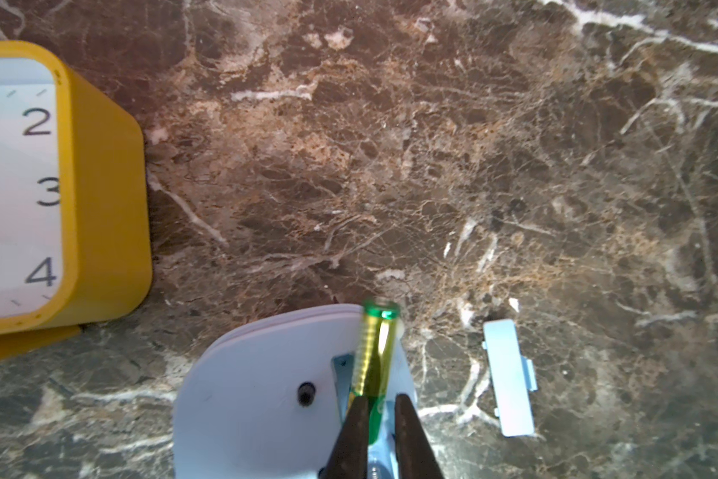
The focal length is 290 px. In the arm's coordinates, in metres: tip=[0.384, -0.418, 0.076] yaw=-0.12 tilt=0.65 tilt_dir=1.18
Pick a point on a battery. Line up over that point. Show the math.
Battery: at (372, 353)
Spot straight below the gripper: (376, 405)
Error right in the image ~ -0.002 m
Error up in the image ~ 0.017 m
Image right, in the arm's axes = (cos(yaw), sin(yaw)) = (cos(-0.12), sin(-0.12)) = (0.993, -0.120)
Image up, in the arm's axes = (-sin(yaw), cos(yaw)) = (0.120, 0.993)
Move = error right * image right + error up * image up = -0.002 * (0.993, -0.120) + 0.017 * (0.120, 0.993) = (0.000, 0.017) m
Goal = tip + move = (0.384, -0.418) + (0.000, 0.017) = (0.384, -0.401) m
Distance to move = sqrt(0.000**2 + 0.017**2) = 0.017 m
Lined up to begin with (within 0.02 m)? 0.017 < 0.02, so yes
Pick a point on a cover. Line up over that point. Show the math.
Cover: at (509, 376)
Spot straight below the gripper: (376, 405)
Error right in the image ~ 0.082 m
Error up in the image ~ -0.006 m, after correcting for the viewing angle (in raw pixels, the point is above the landing spot)
Image right, in the arm's axes = (cos(yaw), sin(yaw)) = (cos(-0.12), sin(-0.12)) = (0.993, -0.120)
Image up, in the arm's axes = (-sin(yaw), cos(yaw)) = (0.120, 0.993)
Move = error right * image right + error up * image up = 0.082 * (0.993, -0.120) + (-0.006) * (0.120, 0.993) = (0.081, -0.016) m
Goal = tip + move = (0.384, -0.418) + (0.081, -0.016) = (0.465, -0.434) m
Distance to move = sqrt(0.081**2 + (-0.016)**2) = 0.083 m
Lined up to begin with (within 0.02 m)? 0.083 >= 0.02, so no
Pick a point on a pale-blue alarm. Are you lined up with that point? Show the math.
Pale-blue alarm: at (251, 398)
Spot straight below the gripper: (376, 405)
Error right in the image ~ -0.043 m
Error up in the image ~ 0.001 m
Image right, in the arm's axes = (cos(yaw), sin(yaw)) = (cos(-0.12), sin(-0.12)) = (0.993, -0.120)
Image up, in the arm's axes = (-sin(yaw), cos(yaw)) = (0.120, 0.993)
Move = error right * image right + error up * image up = -0.043 * (0.993, -0.120) + 0.001 * (0.120, 0.993) = (-0.043, 0.006) m
Goal = tip + move = (0.384, -0.418) + (-0.043, 0.006) = (0.341, -0.412) m
Distance to move = sqrt((-0.043)**2 + 0.006**2) = 0.043 m
Lined up (within 0.02 m)? 0.043 >= 0.02, so no
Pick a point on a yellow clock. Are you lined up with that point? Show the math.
Yellow clock: at (106, 199)
Spot straight below the gripper: (376, 405)
Error right in the image ~ -0.104 m
Error up in the image ~ 0.072 m
Image right, in the arm's axes = (cos(yaw), sin(yaw)) = (cos(-0.12), sin(-0.12)) = (0.993, -0.120)
Image up, in the arm's axes = (-sin(yaw), cos(yaw)) = (0.120, 0.993)
Move = error right * image right + error up * image up = -0.104 * (0.993, -0.120) + 0.072 * (0.120, 0.993) = (-0.095, 0.084) m
Goal = tip + move = (0.384, -0.418) + (-0.095, 0.084) = (0.289, -0.334) m
Distance to move = sqrt((-0.095)**2 + 0.084**2) = 0.127 m
Lined up (within 0.02 m)? 0.127 >= 0.02, so no
